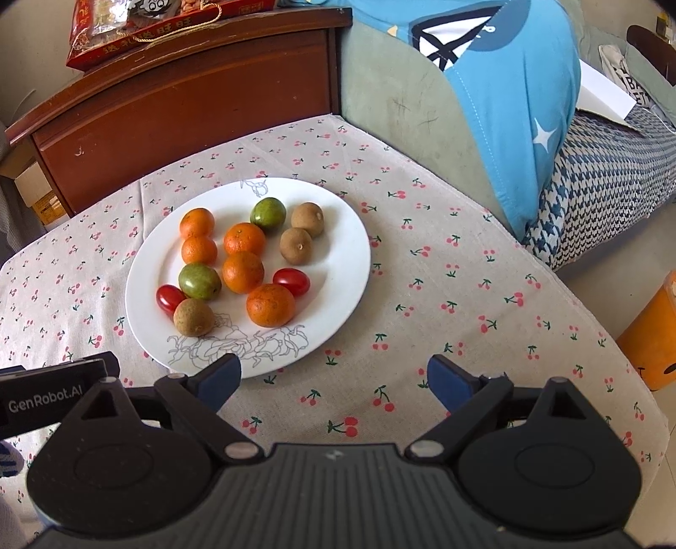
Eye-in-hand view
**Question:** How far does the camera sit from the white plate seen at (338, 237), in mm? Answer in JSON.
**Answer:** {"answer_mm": 250}

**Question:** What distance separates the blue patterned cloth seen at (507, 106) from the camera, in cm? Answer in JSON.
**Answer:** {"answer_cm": 18.5}

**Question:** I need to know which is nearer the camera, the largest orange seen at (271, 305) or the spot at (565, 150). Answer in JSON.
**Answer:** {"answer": "largest orange seen at (271, 305)"}

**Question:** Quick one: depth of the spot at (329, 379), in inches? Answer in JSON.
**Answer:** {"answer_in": 7.5}

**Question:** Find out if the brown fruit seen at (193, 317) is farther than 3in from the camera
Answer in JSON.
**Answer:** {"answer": true}

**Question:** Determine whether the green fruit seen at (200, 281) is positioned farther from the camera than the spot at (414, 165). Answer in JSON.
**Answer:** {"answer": false}

